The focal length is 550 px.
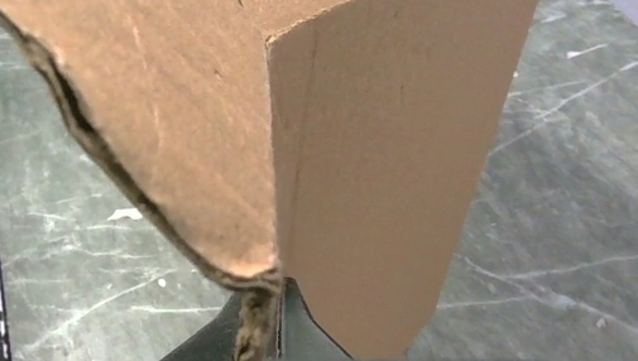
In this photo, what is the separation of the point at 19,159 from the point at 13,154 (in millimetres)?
12

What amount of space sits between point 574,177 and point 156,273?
38.8cm

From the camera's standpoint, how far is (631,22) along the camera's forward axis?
0.64m

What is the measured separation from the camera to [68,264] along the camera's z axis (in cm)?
47.5

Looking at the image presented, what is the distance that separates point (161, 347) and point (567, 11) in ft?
1.86

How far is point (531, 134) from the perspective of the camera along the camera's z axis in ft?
1.79

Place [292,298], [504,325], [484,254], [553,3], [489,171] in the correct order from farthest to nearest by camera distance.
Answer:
[553,3] → [489,171] → [484,254] → [504,325] → [292,298]

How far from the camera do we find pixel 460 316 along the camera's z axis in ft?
1.44

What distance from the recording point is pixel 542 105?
0.57 metres

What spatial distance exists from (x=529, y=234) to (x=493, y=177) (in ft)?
0.21

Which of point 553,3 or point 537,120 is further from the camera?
point 553,3

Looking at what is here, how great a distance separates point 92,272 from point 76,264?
19 millimetres

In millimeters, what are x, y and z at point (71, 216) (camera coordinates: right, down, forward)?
(-234, 34, 504)

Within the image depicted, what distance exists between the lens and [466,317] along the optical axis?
17.24 inches

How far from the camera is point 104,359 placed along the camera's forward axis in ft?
1.39

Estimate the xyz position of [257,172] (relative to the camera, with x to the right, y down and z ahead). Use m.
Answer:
(-0.010, -0.001, 0.088)

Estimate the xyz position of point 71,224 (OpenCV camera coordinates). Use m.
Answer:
(-0.232, 0.041, 0.500)

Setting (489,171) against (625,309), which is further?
(489,171)

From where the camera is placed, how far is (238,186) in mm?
83

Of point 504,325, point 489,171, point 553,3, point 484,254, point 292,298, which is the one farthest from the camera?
point 553,3

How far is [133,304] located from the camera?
1.477 feet

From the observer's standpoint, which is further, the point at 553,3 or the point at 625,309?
the point at 553,3

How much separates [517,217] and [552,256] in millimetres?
45
